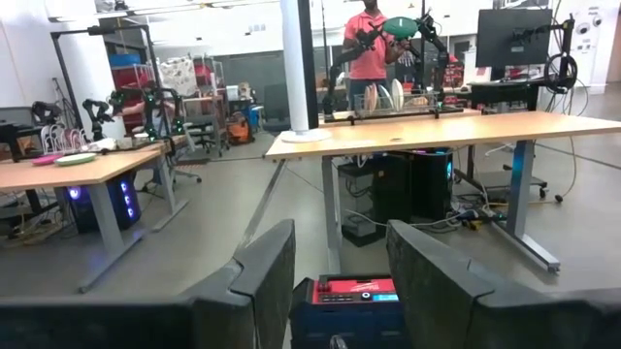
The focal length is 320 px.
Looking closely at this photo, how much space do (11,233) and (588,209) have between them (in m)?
4.525

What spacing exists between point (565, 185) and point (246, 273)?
3.457 meters

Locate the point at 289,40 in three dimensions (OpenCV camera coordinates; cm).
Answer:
(-12.5, -72.7, 165.6)

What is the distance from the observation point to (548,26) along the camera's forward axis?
2.256 m

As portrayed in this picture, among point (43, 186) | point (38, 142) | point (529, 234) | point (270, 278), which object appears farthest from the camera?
point (38, 142)

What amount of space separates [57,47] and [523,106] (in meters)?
4.132

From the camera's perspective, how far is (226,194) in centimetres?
334.0

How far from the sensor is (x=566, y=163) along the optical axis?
3.222 m

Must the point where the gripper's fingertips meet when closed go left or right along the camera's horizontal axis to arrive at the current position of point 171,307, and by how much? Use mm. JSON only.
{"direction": "left", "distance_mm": 26}

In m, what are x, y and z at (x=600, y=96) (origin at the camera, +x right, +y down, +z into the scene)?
(4.260, -1.206, 4.621)

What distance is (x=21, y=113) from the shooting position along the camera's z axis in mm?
2820

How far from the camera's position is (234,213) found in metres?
2.815

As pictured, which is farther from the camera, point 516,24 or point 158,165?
point 158,165

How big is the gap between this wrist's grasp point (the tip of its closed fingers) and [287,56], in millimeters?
1724

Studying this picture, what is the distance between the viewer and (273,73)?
4924 millimetres

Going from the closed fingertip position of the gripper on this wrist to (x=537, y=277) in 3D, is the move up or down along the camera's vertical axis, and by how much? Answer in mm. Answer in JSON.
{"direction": "down", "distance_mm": 514}

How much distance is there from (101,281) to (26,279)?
0.499m

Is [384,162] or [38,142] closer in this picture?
[384,162]

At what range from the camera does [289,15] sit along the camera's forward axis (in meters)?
1.611

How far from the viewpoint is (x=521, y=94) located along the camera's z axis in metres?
2.390

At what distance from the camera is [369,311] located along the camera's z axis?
1022 millimetres

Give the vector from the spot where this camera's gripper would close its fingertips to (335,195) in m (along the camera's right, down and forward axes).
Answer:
(0.126, 0.091, 1.845)

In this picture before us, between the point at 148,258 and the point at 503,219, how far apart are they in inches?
96.84

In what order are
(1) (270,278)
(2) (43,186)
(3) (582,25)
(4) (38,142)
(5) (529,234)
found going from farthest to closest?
(3) (582,25) → (4) (38,142) → (5) (529,234) → (2) (43,186) → (1) (270,278)

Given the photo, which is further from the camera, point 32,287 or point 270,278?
point 32,287

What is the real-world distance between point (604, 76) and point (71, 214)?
694.7 centimetres

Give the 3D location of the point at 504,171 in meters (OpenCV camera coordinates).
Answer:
(1.740, -0.059, 2.847)
